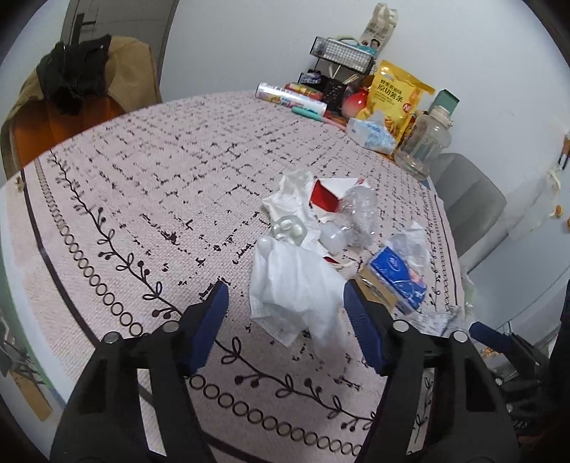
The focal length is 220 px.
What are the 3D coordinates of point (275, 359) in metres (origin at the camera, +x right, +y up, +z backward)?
(-0.006, -0.092, -0.134)

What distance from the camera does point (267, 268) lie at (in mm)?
127

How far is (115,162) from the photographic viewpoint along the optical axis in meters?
0.205

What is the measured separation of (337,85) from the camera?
28.30 inches

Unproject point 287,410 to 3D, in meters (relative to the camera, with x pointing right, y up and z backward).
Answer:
(0.002, -0.122, -0.109)

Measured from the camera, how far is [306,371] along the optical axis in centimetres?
13.3

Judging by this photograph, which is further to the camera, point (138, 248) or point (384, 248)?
point (384, 248)

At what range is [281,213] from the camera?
0.685 ft

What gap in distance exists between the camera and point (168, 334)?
67 mm

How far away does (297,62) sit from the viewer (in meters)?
0.869

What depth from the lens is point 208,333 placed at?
0.266 ft

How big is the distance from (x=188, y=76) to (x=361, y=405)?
1.726 m

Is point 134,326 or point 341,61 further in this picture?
point 341,61

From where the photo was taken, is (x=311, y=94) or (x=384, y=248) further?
(x=311, y=94)

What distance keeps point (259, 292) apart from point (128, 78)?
2.137ft

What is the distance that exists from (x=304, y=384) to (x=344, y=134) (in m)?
0.576

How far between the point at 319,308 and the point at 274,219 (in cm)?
10.6

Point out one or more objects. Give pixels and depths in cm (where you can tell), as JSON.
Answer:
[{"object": "crumpled white tissue", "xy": [296, 281], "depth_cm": 12.5}, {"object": "wire rack", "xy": [342, 53]}, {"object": "red-and-white carton", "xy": [328, 196], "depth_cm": 24.5}, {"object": "blue tissue pack", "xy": [399, 274], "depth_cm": 20.2}, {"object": "pink patterned tablecloth", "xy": [143, 199], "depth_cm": 18.5}]
